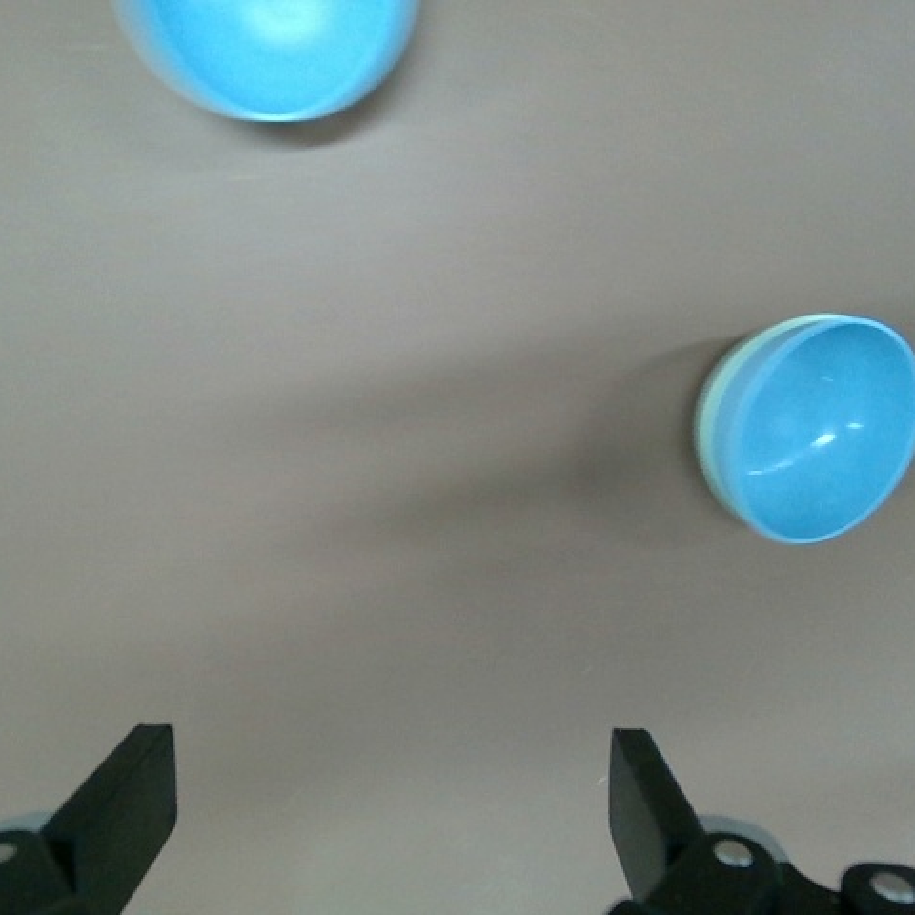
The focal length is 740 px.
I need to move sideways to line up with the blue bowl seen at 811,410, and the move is 0.245 m to the right.
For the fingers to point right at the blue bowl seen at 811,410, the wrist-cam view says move up.
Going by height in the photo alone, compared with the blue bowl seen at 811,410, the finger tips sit lower.
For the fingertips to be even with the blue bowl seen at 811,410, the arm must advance 0.312 m.
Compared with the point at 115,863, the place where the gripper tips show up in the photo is higher.
